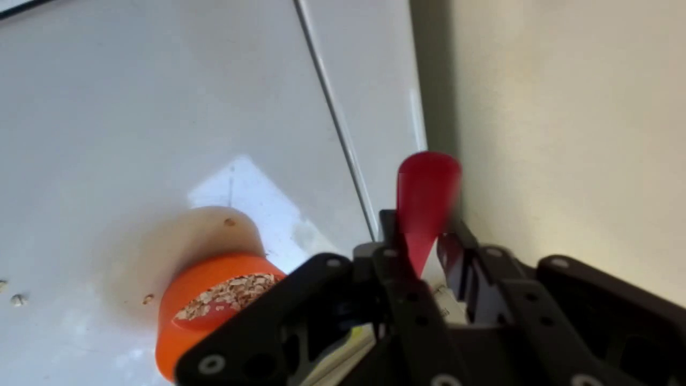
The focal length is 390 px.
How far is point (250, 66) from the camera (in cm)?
26.1
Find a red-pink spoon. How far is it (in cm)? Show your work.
Position in the image: (429, 193)
Edge pixels: (396, 211), (449, 216)
Size in the image = √((449 − 396)² + (216 − 211)²) = 53 px
True size ≈ 2.0 cm
Depth = focal length × true size ÷ size in the image = 390 × 2.0 ÷ 53 = 14.7 cm
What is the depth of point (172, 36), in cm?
22.9
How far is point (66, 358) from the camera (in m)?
0.30
